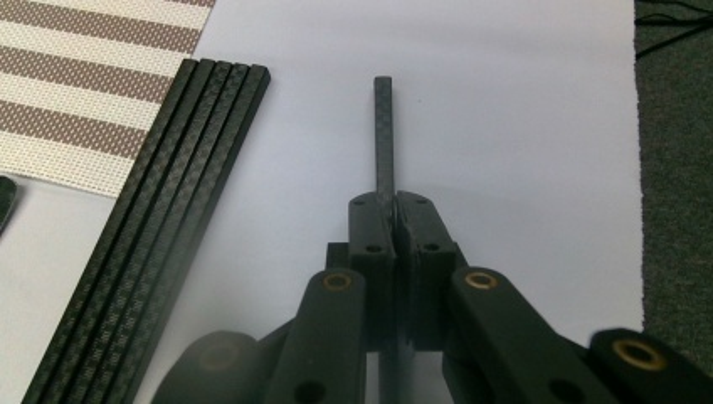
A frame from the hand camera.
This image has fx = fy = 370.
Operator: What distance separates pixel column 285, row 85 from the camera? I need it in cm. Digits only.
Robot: 13.3
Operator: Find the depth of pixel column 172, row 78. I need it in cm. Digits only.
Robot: 13.6
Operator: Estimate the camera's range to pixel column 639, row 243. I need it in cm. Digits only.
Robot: 11.0
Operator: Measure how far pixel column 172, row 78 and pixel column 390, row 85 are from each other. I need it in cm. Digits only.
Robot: 8.2
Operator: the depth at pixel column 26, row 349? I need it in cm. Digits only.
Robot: 10.9
